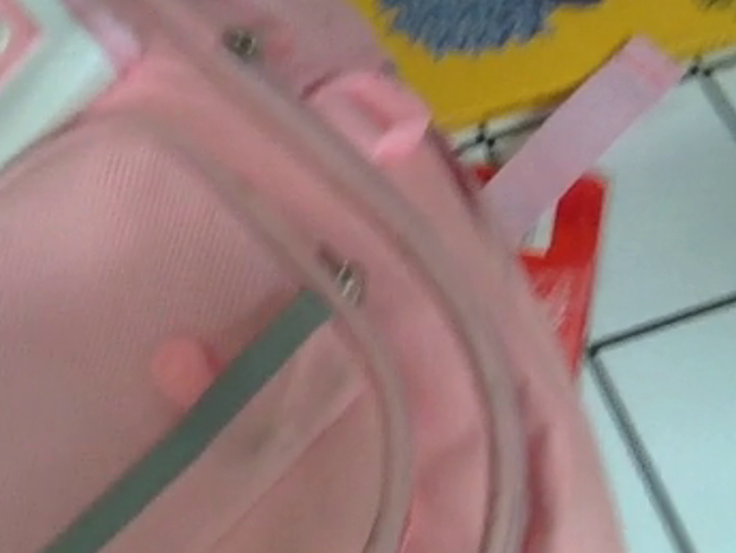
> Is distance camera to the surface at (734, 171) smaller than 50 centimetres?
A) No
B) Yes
B) Yes
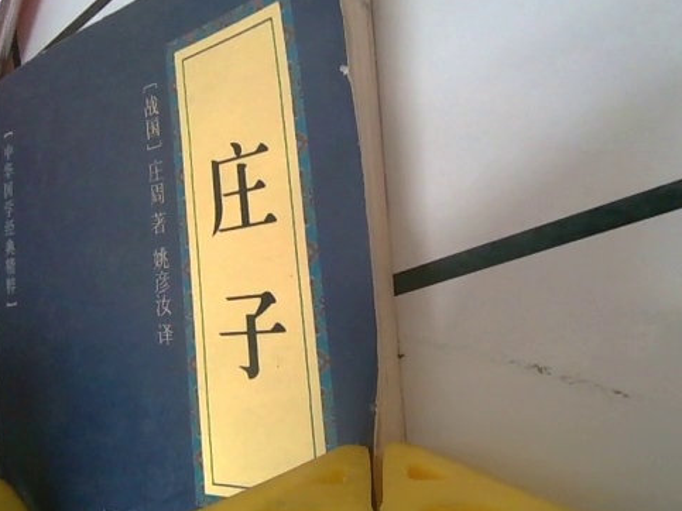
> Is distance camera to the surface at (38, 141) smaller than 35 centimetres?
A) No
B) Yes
B) Yes
